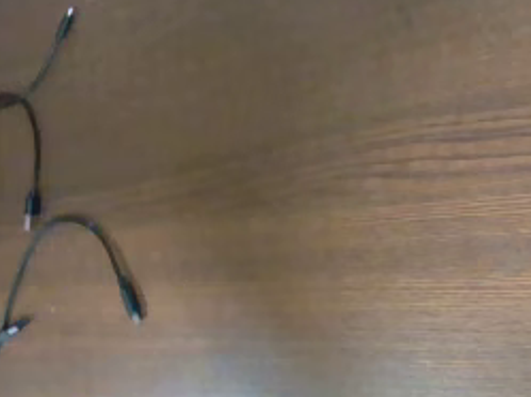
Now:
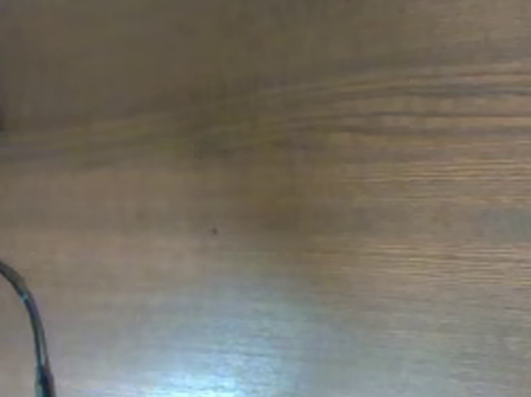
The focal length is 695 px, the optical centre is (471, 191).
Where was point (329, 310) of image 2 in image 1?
[362, 345]
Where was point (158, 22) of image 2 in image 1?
[205, 88]
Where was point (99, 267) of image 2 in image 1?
[143, 317]
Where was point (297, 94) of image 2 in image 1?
[332, 146]
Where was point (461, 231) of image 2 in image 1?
[485, 262]
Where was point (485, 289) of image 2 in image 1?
[508, 315]
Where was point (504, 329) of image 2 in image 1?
[527, 353]
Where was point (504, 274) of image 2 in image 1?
[525, 300]
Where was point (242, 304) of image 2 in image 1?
[279, 343]
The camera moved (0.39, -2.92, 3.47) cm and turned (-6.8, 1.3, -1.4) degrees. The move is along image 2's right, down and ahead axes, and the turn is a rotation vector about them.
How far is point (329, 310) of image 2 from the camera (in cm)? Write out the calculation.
Match in image 1: (362, 345)
Lens distortion: small
Without the rotation = (362, 345) rotated by (6.8, -1.3, 1.4) degrees = (345, 258)
Parallax in y = 258 - 310 = -52 px
Pixels from centre = 258 - 191 = 67 px
Depth = (focal length * move down - pixels from centre * move ahead) / parallax = (695 * (-2.92) - 67 * 3.47) / (-52) = (-2029.4 - 232.49) / (-52) = -2261.89 / (-52) = 43.5 cm
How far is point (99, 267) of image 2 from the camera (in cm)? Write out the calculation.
Match in image 1: (143, 317)
Lens distortion: small
Without the rotation = (143, 317) rotated by (6.8, -1.3, 1.4) degrees = (126, 226)
Parallax in y = 226 - 267 = -41 px
Pixels from centre = 226 - 191 = 35 px
Depth = (focal length * move down - pixels from centre * move ahead) / parallax = (695 * (-2.92) - 35 * 3.47) / (-41) = (-2029.4 - 121.45) / (-41) = -2150.85 / (-41) = 52.5 cm
